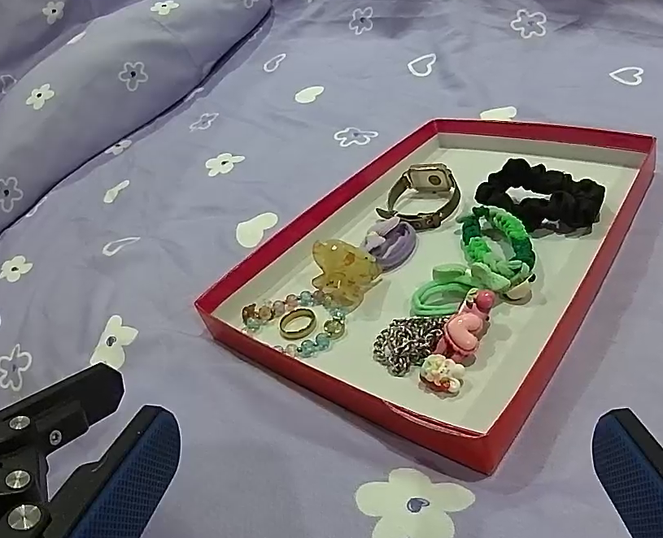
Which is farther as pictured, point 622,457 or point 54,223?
point 54,223

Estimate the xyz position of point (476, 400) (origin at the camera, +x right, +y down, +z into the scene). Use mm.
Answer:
(66, 61, 220)

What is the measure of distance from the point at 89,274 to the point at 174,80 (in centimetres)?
40.5

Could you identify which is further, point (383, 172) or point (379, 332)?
point (383, 172)

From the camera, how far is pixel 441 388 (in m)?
0.230

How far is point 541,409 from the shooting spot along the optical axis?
0.202 m

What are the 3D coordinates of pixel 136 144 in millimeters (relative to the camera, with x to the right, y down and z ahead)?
(-272, -170, 642)

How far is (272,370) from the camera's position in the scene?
265 mm

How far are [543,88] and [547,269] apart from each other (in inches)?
10.48

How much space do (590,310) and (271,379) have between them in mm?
174

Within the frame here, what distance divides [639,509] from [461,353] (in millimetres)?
160

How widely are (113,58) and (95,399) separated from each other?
63.9 centimetres

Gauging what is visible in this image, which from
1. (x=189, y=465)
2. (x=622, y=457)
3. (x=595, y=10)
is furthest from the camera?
(x=595, y=10)

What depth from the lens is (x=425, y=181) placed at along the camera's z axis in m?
0.389

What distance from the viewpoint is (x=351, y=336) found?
0.941 feet

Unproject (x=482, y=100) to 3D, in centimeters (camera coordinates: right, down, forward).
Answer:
(15.4, -17.5, 48.0)

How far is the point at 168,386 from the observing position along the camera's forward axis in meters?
0.272

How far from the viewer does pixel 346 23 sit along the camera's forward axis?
0.651m

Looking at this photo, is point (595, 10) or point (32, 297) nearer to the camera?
point (32, 297)

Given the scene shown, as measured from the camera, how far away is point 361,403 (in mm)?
215

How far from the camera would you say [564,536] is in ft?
0.481

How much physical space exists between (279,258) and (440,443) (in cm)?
20.1

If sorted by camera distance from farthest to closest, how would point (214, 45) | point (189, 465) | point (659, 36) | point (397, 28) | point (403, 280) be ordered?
1. point (214, 45)
2. point (397, 28)
3. point (659, 36)
4. point (403, 280)
5. point (189, 465)
